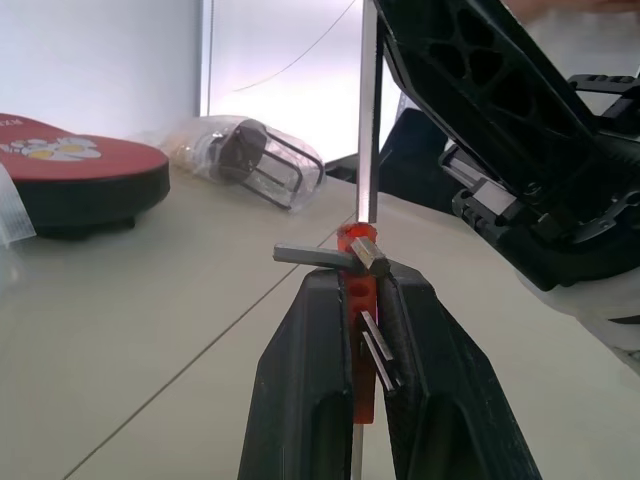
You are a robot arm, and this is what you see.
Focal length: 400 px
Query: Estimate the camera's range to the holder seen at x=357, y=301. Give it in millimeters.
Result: 84 mm
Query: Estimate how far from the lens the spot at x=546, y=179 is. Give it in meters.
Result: 0.090 m
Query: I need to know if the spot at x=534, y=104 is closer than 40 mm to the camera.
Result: nope
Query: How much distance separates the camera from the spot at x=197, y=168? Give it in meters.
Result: 0.620 m
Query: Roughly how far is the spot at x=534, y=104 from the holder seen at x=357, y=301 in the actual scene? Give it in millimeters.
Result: 54 mm
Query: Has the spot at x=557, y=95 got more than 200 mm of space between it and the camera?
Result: nope
